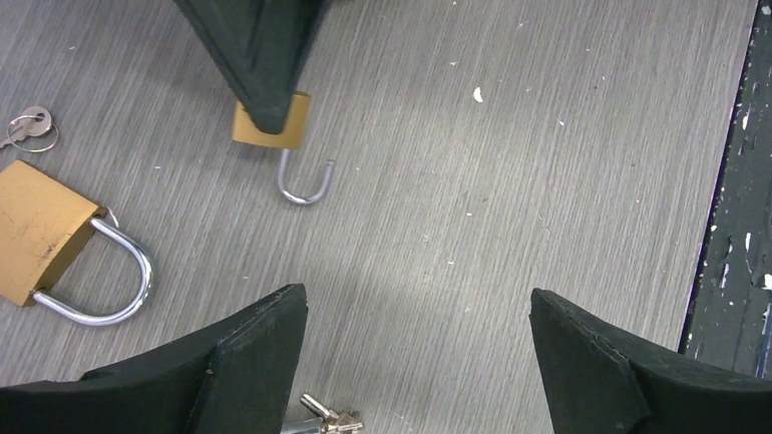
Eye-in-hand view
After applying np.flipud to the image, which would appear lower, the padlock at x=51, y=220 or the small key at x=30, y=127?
the small key
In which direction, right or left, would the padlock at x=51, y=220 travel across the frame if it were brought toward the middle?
right
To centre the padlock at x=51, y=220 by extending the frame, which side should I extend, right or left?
left
